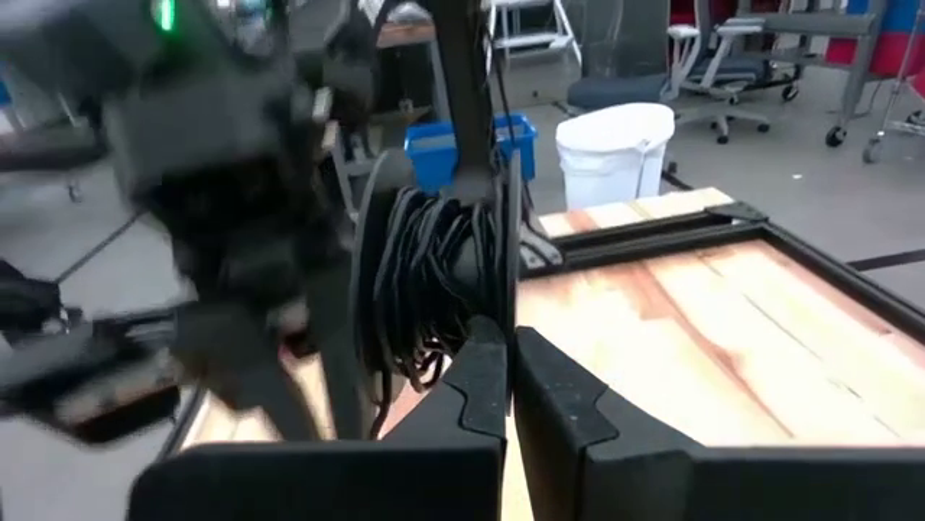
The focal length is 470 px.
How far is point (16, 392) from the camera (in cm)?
15.0
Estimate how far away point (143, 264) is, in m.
2.61
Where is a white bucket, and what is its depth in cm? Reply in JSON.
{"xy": [612, 142], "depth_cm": 162.2}
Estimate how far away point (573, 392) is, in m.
0.07
